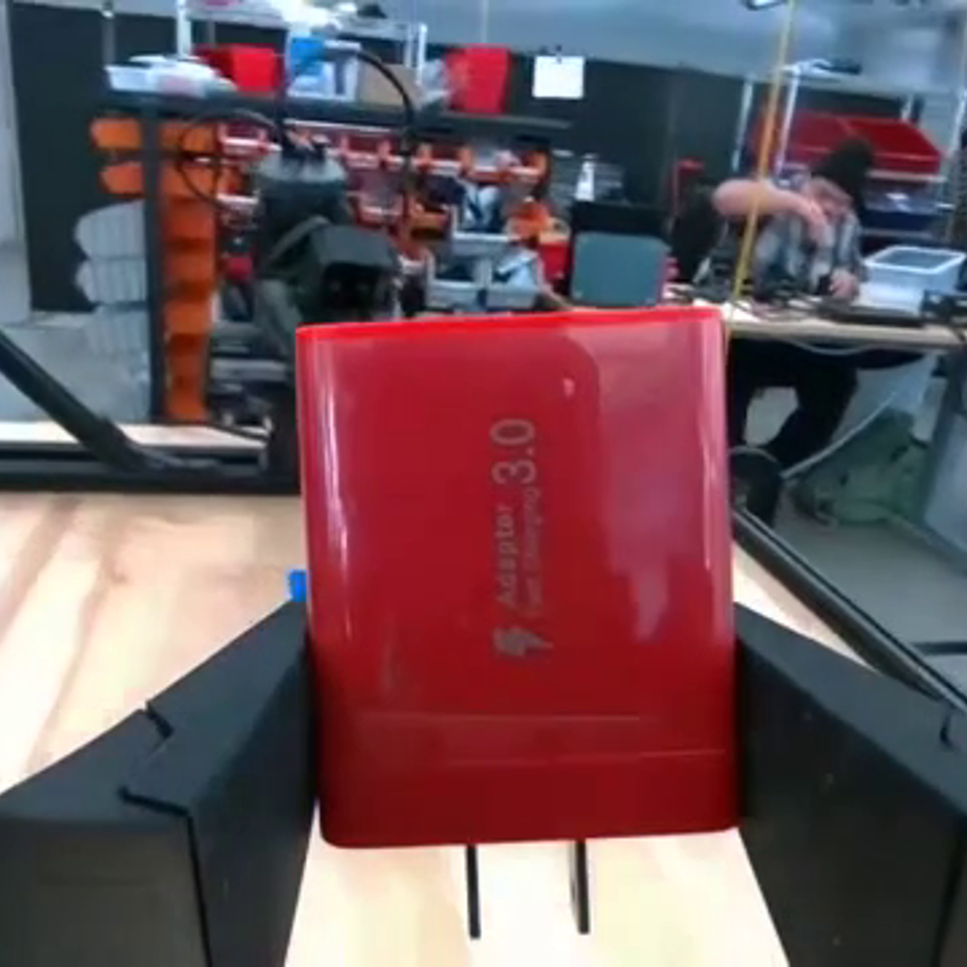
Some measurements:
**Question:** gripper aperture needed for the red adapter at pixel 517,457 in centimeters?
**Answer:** 4.3

